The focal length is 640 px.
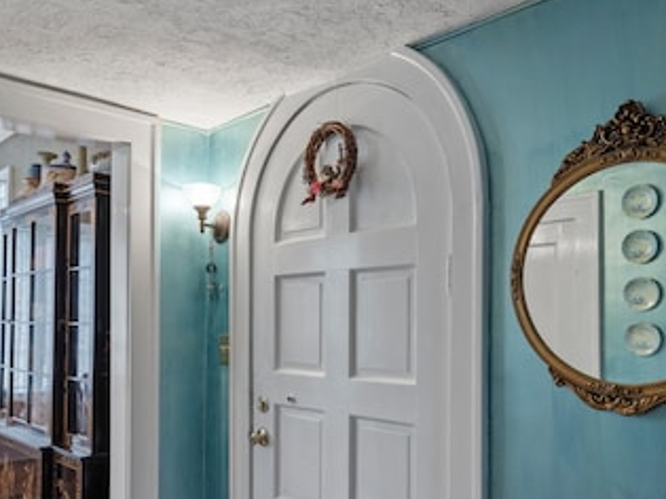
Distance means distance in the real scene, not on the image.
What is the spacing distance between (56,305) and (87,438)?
27.8 inches

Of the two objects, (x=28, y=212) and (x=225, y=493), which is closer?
(x=225, y=493)

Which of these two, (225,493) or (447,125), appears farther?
(225,493)

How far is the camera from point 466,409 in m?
1.83

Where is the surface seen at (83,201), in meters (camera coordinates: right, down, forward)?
(-1.19, -0.22, 3.13)

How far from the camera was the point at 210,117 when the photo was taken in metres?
2.78

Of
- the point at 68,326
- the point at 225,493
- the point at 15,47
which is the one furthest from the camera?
the point at 68,326

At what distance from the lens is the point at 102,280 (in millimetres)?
2979

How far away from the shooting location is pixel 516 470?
173 cm

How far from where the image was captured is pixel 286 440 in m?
2.40

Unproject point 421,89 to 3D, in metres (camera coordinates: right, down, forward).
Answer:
(0.28, -0.49, 2.08)

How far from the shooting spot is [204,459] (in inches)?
108

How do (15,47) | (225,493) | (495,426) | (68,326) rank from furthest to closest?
1. (68,326)
2. (225,493)
3. (15,47)
4. (495,426)

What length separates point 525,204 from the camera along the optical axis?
5.91ft

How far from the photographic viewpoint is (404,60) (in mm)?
2129

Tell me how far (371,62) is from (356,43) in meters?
0.13

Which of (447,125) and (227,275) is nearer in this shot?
(447,125)

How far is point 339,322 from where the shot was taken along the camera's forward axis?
2235 mm

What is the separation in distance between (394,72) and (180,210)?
1.14m

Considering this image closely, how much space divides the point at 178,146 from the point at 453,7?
4.61ft

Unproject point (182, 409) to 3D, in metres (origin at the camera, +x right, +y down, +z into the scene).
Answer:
(-0.65, 0.69, 2.71)

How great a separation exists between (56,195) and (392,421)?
7.04ft

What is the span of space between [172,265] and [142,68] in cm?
82
